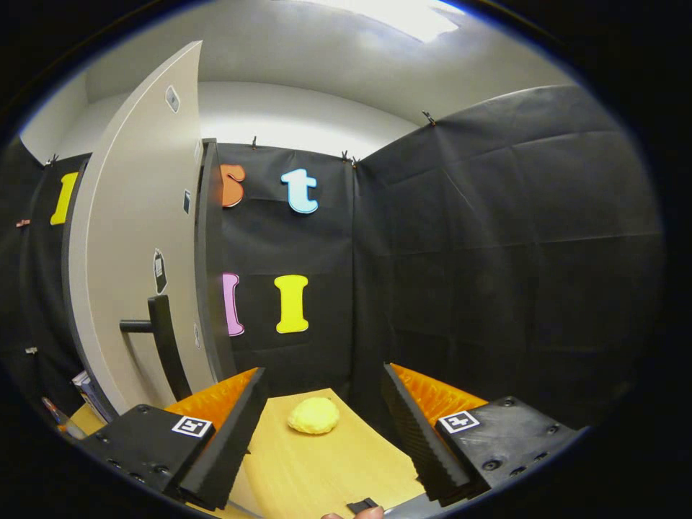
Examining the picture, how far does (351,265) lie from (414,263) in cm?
42.3

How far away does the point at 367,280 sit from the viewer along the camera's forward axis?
1.14m

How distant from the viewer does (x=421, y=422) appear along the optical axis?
69 millimetres

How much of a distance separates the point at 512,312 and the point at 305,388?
1077mm

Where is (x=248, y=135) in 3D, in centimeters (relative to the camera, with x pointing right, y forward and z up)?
(-49.4, 97.5, 75.2)

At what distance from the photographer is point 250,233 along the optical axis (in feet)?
3.12

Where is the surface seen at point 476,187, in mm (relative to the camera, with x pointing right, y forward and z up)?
(429, 632, 263)

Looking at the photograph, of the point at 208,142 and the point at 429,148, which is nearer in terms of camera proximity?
the point at 208,142

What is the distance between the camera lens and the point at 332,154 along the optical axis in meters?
1.28

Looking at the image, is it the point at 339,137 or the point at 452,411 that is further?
the point at 339,137

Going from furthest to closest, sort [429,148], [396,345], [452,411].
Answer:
[396,345] > [429,148] > [452,411]

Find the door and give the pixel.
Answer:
[136, 252]

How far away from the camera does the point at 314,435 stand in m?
0.53

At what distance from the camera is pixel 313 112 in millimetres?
1276

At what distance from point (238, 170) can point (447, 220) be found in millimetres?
920

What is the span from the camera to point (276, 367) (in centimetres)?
98.6

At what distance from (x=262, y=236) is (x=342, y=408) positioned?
896 mm

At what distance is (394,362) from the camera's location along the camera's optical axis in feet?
3.08
